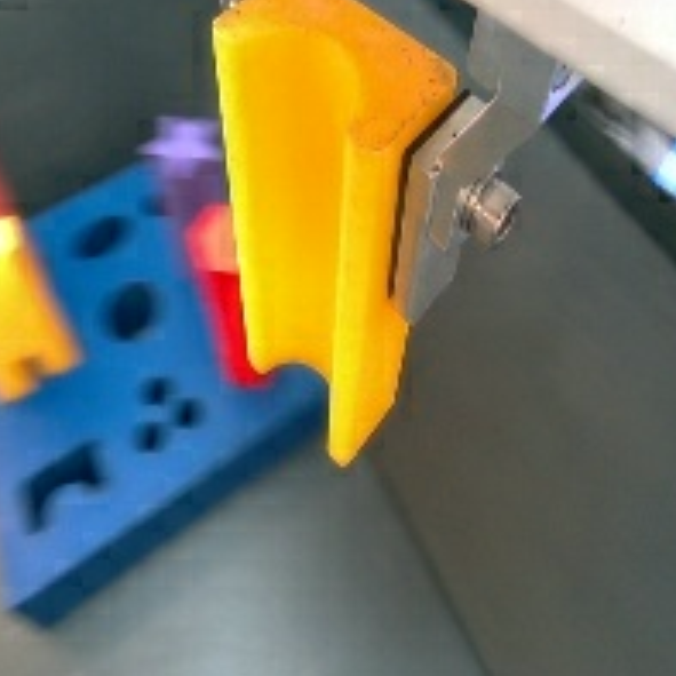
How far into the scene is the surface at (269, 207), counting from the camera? 145 mm.
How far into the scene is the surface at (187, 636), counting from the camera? 360 mm.
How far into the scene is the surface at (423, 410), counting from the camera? 382 mm.
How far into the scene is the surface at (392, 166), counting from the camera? 110 mm.
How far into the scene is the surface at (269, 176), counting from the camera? 139 mm.
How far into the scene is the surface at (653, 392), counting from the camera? 295 mm.
